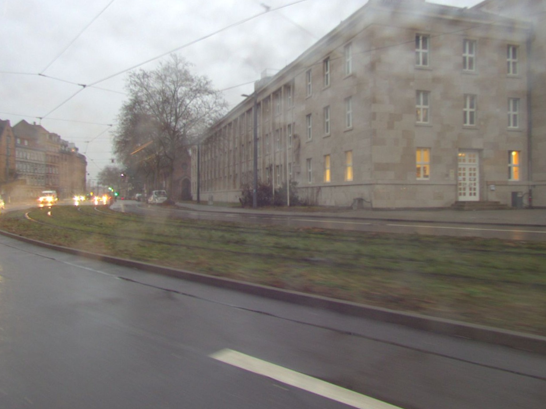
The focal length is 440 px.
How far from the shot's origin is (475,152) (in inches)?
1167

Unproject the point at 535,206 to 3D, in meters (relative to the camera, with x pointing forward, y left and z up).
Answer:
(30.44, -17.54, -0.09)

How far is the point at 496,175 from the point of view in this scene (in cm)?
2983

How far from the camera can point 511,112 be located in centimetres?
3037

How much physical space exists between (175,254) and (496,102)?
27354mm

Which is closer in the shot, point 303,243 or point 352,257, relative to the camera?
point 352,257

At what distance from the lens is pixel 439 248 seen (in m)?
10.8

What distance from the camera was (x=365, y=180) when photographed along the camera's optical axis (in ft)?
90.4

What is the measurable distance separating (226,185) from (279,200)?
109ft

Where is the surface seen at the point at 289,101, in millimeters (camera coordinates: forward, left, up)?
(41169, -1511, 9469)

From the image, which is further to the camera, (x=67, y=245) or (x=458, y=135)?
(x=458, y=135)

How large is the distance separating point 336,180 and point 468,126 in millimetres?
9123

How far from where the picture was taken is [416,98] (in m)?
27.7

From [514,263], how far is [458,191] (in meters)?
21.3

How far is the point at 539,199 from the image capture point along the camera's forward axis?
99.0 ft

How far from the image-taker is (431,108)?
28.1 metres

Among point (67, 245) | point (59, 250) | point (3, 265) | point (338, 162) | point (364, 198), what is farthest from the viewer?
point (338, 162)

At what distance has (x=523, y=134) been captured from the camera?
30.4 meters

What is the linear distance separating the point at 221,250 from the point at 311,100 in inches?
1021

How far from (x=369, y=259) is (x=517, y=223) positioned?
37.7 ft

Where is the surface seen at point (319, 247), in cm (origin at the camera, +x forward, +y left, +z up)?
(1133, -118, -107)

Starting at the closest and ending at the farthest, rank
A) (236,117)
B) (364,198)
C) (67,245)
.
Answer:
(67,245), (364,198), (236,117)

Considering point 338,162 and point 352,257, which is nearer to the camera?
point 352,257
